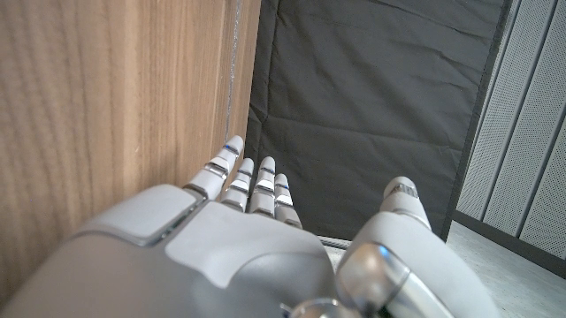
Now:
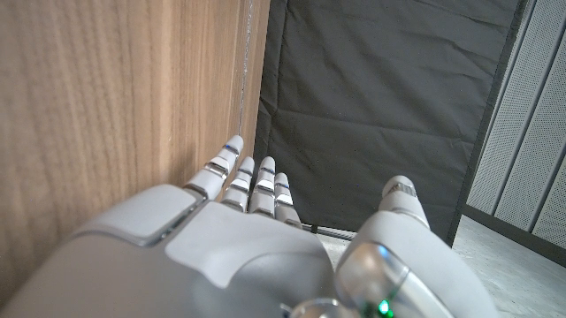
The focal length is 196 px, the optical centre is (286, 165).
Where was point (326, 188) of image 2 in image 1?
[318, 195]
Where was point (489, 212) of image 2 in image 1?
[478, 217]
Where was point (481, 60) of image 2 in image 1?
[467, 70]
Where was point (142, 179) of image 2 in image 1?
[100, 196]
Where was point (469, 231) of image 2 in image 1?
[459, 237]
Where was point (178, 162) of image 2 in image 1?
[148, 175]
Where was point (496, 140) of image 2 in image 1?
[483, 147]
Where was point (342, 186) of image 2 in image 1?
[334, 194]
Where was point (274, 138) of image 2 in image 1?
[264, 145]
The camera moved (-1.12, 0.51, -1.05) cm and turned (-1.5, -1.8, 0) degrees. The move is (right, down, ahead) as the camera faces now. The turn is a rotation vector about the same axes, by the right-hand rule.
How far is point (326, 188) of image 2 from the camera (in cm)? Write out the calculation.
Match in image 1: (318, 195)
Lens distortion: small
Corrected for the turn = (318, 195) rotated by (1.5, 1.8, 0) degrees = (324, 190)
Parallax in x = 324 - 326 = -2 px, too small to triangulate
Depth by eye ~ 71.8 cm
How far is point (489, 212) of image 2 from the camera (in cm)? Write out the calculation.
Match in image 1: (478, 217)
Lens distortion: small
Corrected for the turn = (478, 217) rotated by (1.5, 1.8, 0) degrees = (489, 213)
Parallax in y = 213 - 212 = 1 px, too small to triangulate
Depth by eye ~ 127.9 cm
